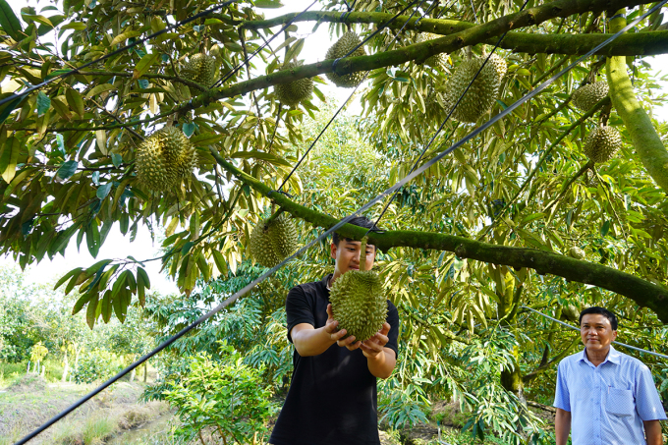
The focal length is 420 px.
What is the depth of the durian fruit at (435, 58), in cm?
158.7
